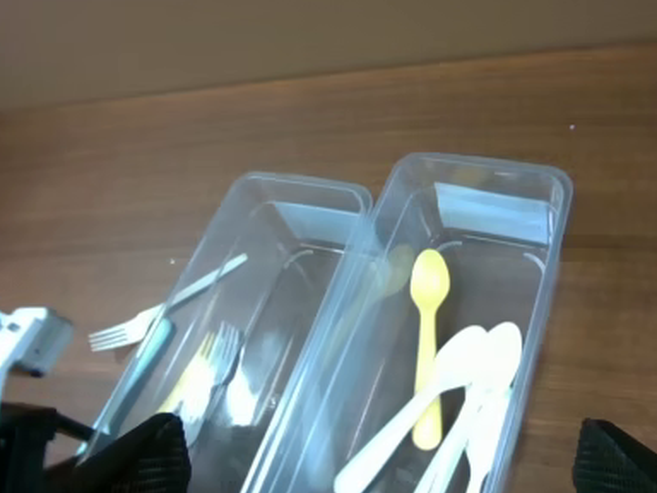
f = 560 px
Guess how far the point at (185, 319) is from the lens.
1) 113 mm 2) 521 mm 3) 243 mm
2
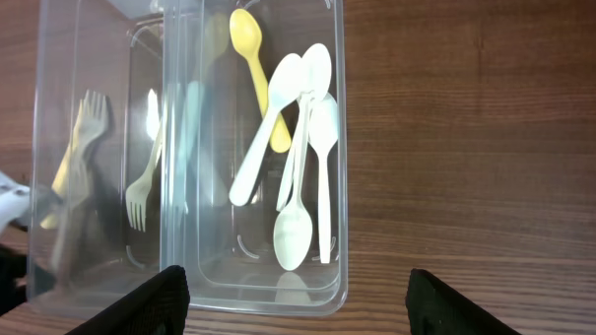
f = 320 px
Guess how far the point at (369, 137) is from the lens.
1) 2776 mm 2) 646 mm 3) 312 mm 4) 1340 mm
3
